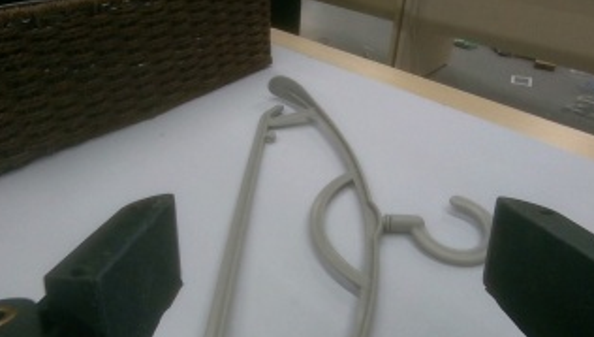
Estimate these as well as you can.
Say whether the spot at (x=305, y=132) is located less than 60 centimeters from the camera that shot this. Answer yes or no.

yes

